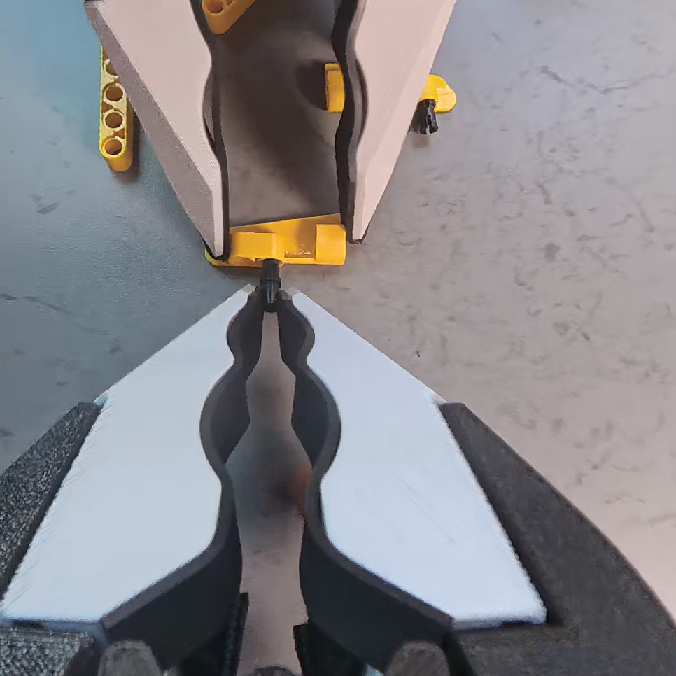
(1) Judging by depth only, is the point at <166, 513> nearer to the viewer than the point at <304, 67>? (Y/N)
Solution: Y
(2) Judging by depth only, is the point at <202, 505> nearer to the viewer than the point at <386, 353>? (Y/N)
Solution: Y
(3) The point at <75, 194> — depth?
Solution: 15.4 cm
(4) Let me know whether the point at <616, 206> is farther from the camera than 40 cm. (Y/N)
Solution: N
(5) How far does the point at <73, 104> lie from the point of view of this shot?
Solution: 15.8 cm
